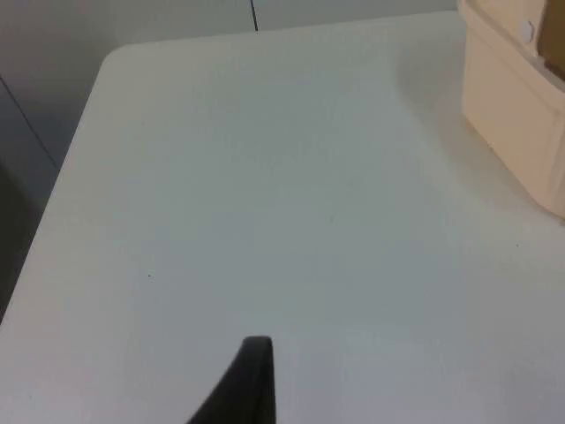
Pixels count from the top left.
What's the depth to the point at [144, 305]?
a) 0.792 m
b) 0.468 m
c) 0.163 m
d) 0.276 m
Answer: b) 0.468 m
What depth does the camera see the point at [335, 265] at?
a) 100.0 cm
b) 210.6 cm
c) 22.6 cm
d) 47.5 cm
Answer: d) 47.5 cm
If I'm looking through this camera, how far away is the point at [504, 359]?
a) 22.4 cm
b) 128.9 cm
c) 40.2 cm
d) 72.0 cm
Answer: c) 40.2 cm
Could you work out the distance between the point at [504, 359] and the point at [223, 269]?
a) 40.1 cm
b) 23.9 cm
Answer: b) 23.9 cm
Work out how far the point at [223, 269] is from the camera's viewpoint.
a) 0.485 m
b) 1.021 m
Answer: a) 0.485 m
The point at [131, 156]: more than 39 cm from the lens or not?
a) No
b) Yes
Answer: b) Yes
